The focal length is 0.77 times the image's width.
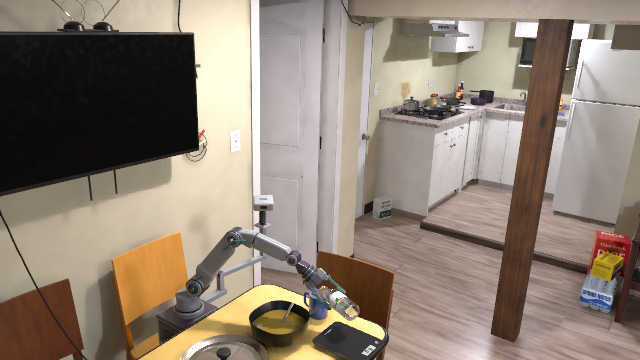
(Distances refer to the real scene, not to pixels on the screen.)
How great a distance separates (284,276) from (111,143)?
216.4cm

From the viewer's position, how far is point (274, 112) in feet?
11.553

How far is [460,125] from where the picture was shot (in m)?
5.180

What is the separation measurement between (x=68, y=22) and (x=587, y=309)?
3.585 meters

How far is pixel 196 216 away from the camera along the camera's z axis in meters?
2.535

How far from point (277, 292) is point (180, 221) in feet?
2.158

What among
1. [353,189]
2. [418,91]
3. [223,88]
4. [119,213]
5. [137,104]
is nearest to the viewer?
[137,104]

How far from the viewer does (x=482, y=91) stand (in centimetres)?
598.0

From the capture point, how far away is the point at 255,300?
2.077 metres

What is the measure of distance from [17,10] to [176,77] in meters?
0.605

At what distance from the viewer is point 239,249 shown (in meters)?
2.856

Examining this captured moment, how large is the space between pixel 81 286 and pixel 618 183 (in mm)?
4619

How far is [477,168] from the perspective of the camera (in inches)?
229.87

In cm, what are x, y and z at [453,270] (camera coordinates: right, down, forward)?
(107.4, 72.8, 399.3)

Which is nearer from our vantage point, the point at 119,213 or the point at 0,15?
the point at 0,15

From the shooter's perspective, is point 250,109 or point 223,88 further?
point 250,109

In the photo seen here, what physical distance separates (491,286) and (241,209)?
209.2 cm

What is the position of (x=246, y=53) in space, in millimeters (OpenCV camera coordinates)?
(-384, -660, 2590)

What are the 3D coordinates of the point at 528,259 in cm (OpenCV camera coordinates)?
(122.7, 46.8, 292.0)

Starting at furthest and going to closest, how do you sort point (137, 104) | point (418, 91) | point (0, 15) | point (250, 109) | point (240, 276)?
point (418, 91)
point (240, 276)
point (250, 109)
point (137, 104)
point (0, 15)

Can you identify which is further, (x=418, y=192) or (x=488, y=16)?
(x=418, y=192)

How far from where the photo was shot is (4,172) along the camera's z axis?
1622mm

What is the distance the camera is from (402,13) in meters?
3.027
